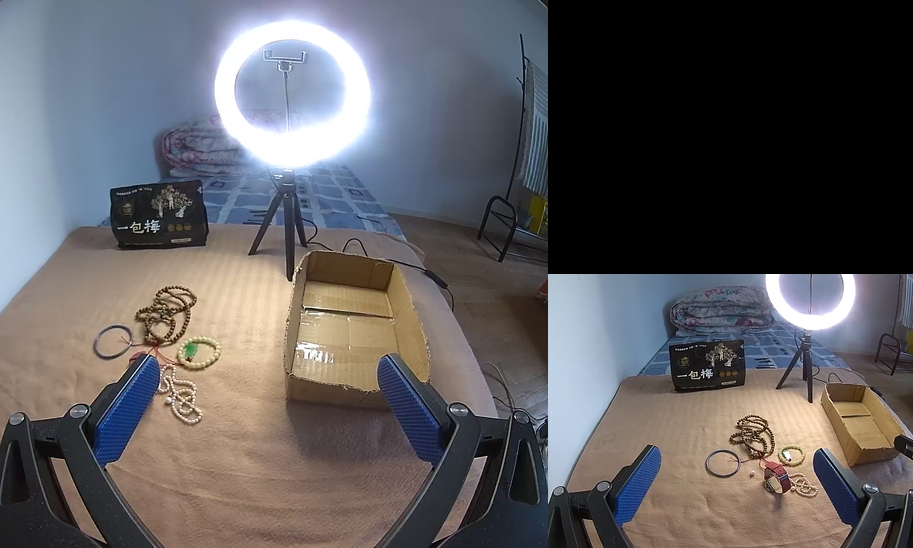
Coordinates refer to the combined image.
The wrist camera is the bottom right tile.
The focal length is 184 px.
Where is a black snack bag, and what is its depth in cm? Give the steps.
Pixel: (709, 365)
Edges: (670, 368), (745, 362)
Span in the image = √((745 - 670)² + (368 - 362)²) = 75 px
Physical span ≈ 23.9 cm
Distance from the camera = focal length · physical span / span in the image = 184 · 23.9 / 75 = 58.6 cm
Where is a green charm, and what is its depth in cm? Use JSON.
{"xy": [791, 454], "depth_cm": 37.4}
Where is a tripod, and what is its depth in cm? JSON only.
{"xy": [807, 356], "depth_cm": 51.4}
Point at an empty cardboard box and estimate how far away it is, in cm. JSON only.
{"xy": [860, 421], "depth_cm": 43.3}
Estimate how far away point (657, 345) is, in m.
1.001
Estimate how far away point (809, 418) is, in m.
0.471
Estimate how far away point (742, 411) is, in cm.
50.2
